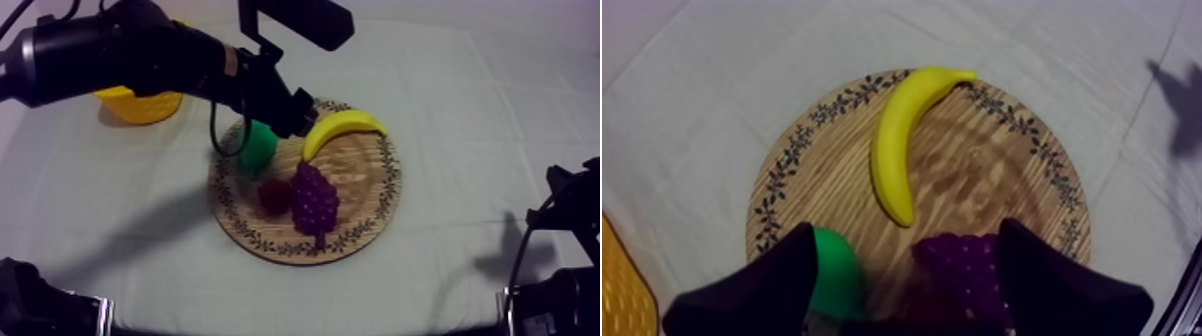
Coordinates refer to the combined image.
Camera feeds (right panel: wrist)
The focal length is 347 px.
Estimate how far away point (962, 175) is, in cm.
32.8
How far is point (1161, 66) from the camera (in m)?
0.356
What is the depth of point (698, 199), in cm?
32.7
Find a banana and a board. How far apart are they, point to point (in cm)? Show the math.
Banana: pixel (897, 134), depth: about 31.1 cm
Board: pixel (977, 188), depth: about 32.0 cm
Difference across the image: about 9.0 cm
Depth difference = 32.0 - 31.1 = 0.9 cm
Total distance = sqrt(difference across the image^2 + depth difference^2) = sqrt(9.0^2 + 0.9^2) = 9.0 cm
